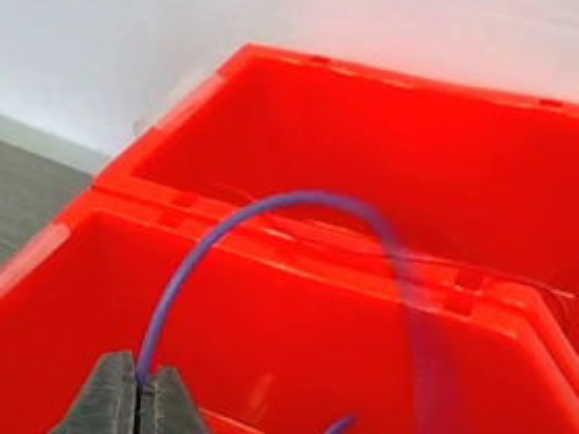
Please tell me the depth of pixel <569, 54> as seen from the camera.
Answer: Depth: 307 millimeters.
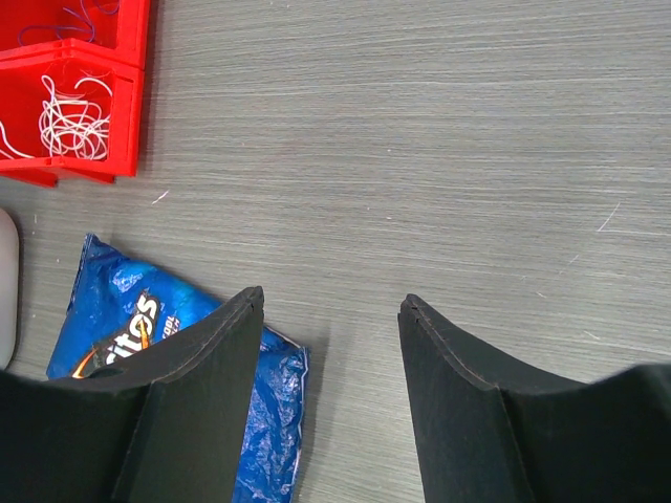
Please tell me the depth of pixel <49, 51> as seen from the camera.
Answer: Depth: 417 millimeters.
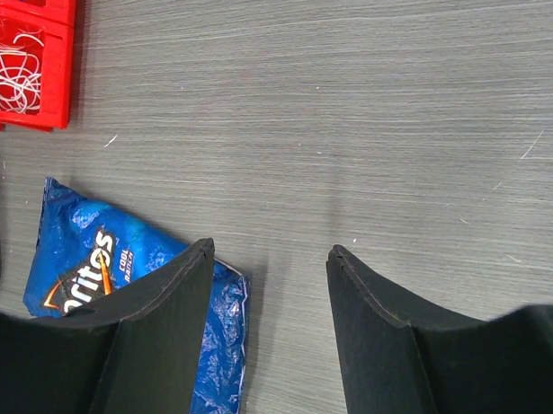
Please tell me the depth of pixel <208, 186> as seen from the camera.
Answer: Depth: 379 millimeters.
